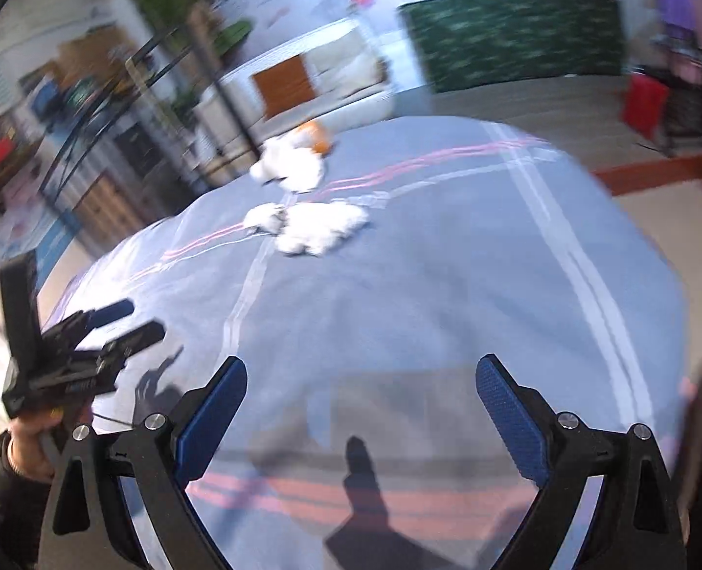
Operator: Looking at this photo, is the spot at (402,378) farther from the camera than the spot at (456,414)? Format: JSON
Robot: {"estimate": true}
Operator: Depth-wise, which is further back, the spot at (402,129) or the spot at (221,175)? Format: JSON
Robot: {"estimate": "spot at (221,175)"}
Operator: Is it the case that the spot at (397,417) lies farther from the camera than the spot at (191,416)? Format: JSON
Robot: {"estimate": true}
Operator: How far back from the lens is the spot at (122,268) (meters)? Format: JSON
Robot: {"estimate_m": 0.613}
